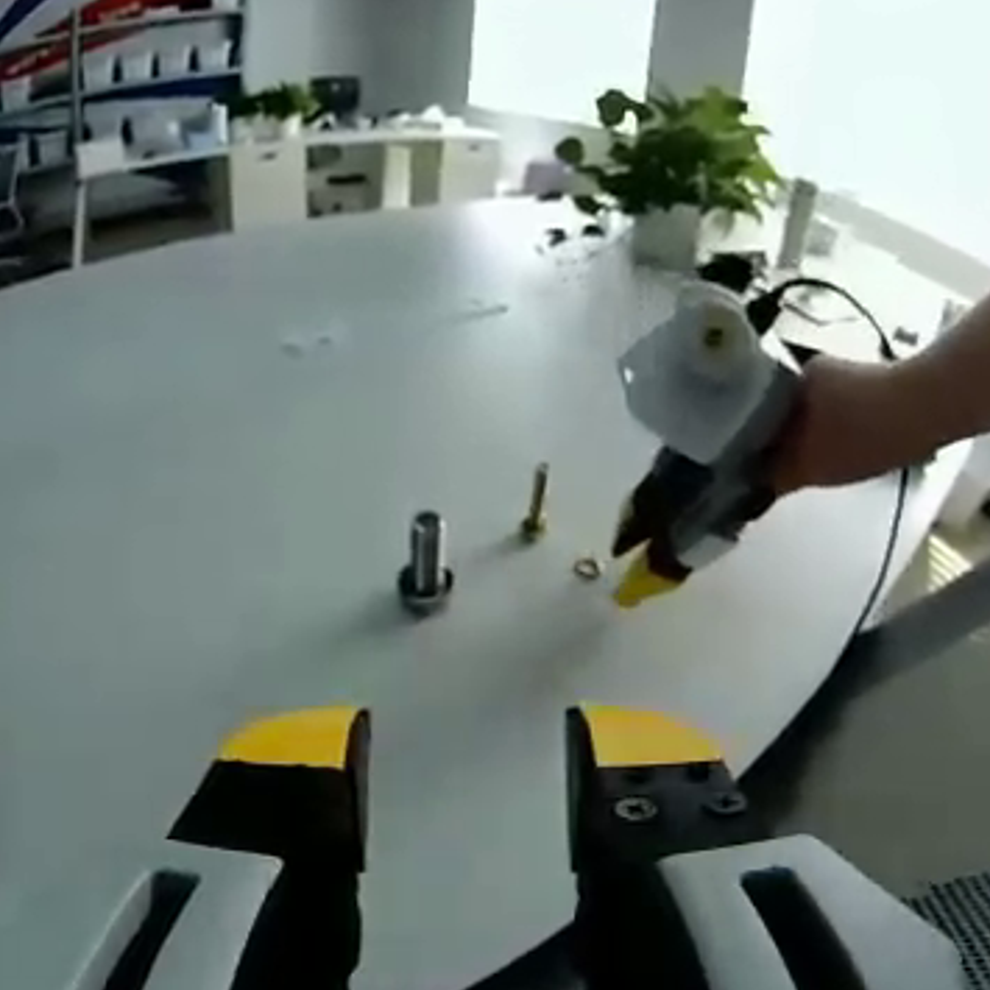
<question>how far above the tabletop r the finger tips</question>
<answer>around 175 millimetres</answer>
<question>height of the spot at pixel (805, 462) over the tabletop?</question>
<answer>around 145 millimetres</answer>
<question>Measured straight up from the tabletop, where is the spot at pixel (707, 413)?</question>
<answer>around 162 millimetres</answer>
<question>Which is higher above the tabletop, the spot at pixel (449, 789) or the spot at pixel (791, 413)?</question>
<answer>the spot at pixel (791, 413)</answer>
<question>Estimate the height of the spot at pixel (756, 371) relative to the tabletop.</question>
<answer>around 186 millimetres</answer>
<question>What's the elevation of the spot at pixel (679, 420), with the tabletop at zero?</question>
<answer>around 155 millimetres</answer>
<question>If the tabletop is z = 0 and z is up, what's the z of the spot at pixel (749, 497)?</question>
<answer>around 118 millimetres</answer>
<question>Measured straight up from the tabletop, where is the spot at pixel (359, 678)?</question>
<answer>around 0 millimetres</answer>
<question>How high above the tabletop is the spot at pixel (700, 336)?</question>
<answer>around 198 millimetres</answer>
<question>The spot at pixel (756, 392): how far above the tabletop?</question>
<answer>around 177 millimetres</answer>
